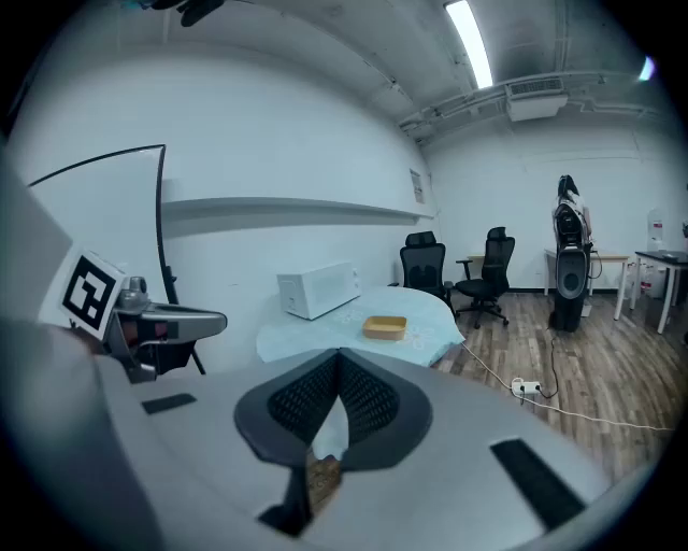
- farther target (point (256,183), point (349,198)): point (349,198)
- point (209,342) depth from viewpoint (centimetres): 77.6
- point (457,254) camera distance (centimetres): 268.6
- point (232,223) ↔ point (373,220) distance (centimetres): 142.9
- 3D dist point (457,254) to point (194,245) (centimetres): 359.3
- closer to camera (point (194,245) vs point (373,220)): point (194,245)
